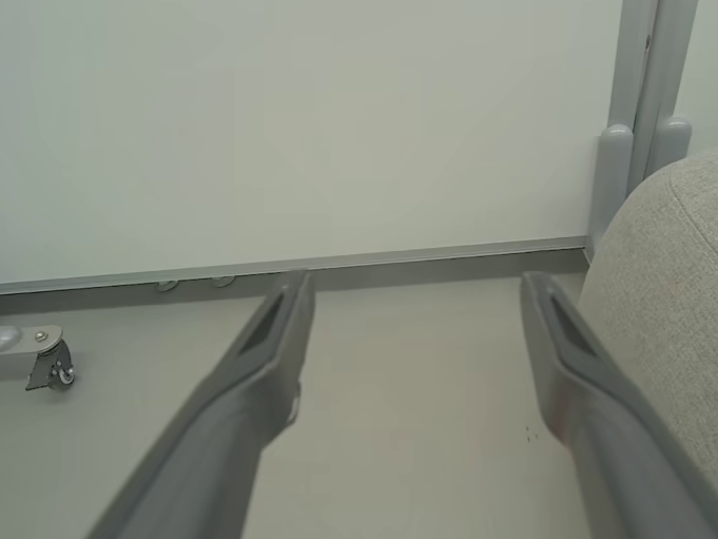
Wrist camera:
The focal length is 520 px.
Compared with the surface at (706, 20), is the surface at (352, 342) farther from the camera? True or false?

true

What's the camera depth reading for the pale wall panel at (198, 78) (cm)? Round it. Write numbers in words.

fifty-nine centimetres

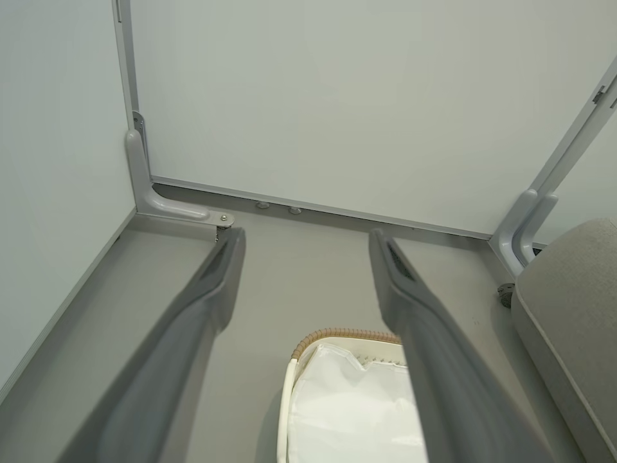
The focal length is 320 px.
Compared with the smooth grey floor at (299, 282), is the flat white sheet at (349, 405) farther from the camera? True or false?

false

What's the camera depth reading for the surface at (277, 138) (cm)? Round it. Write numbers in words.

seventy-one centimetres

